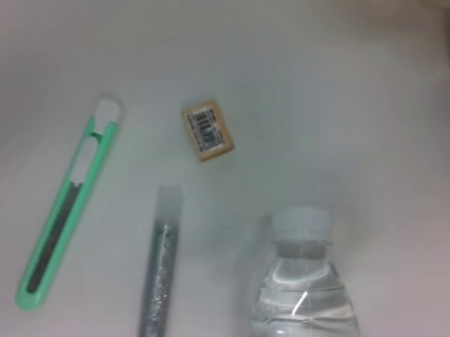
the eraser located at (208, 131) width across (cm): 2.2
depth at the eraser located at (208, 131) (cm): 24.4
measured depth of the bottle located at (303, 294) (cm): 22.6
